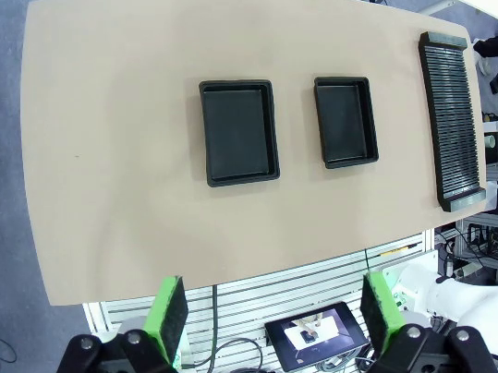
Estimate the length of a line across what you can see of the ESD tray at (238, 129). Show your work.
True size ≈ 19.1 cm
Opposite edges: (234, 80), (243, 183)
Size in the image = √((243 - 234)² + (183 - 80)²) = 103 px
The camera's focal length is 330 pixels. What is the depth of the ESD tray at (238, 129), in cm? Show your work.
Depth = focal length × true size / size in the image = 330 × 19.1 / 103 = 61.2 cm
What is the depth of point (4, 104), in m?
1.110
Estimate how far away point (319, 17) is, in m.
0.676
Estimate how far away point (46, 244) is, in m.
0.504
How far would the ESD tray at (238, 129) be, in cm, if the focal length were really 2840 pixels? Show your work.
Depth = focal length × true size / size in the image = 2840 × 19.1 / 103 = 526.6 cm
